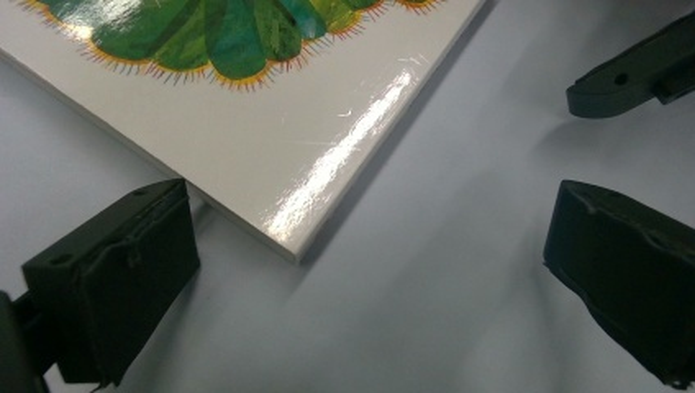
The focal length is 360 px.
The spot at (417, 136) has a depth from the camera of 11.2 cm.
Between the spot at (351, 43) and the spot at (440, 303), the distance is 7.4 cm.
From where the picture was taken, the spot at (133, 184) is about 9.2 cm away.
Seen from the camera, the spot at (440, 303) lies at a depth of 9.6 cm.
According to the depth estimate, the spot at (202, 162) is 8.1 cm from the camera.
